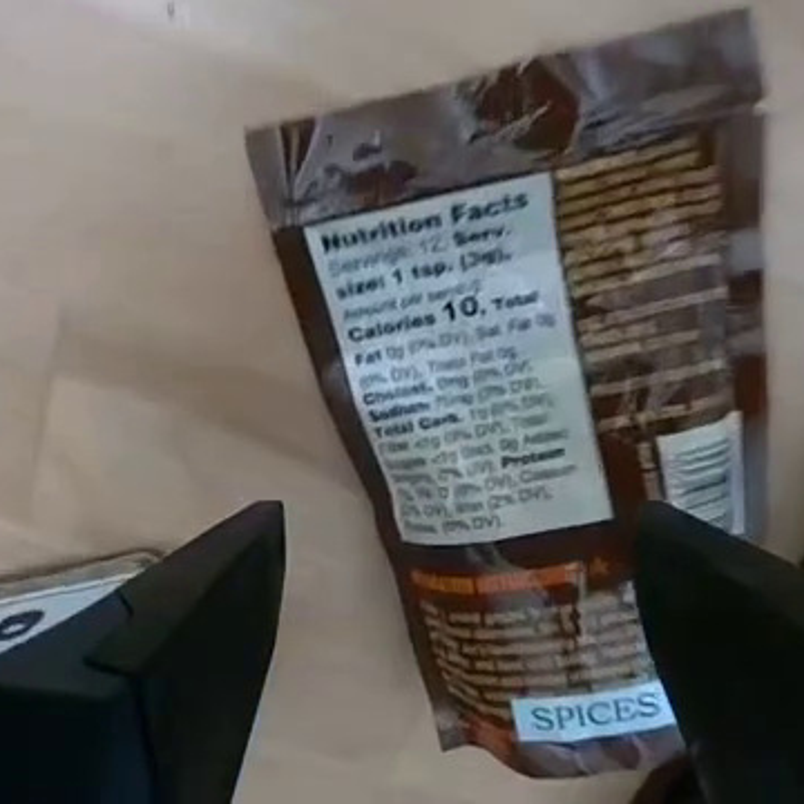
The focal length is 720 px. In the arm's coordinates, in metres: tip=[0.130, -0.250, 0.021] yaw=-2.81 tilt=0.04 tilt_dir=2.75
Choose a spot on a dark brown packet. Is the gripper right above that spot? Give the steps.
Dark brown packet: at (532, 383)
Spot straight below the gripper: (443, 457)
Error right in the picture ≈ 0.016 m
Error up in the picture ≈ 0.013 m
Picture right, in the arm's axes = (cos(yaw), sin(yaw)) = (cos(-2.81), sin(-2.81)) = (-0.946, -0.326)
Picture up, in the arm's axes = (-sin(yaw), cos(yaw)) = (0.326, -0.946)
Move = error right × picture right + error up × picture up = 0.016 × (-0.946, -0.326) + 0.013 × (0.326, -0.946) = (-0.011, -0.018) m
Goal = tip + move = (0.130, -0.250) + (-0.011, -0.018) = (0.119, -0.268) m
Distance to move = √((-0.011)² + (-0.018)²) = 0.021 m
Lined up (within 0.02 m)? 0.021 ≥ 0.02, so no
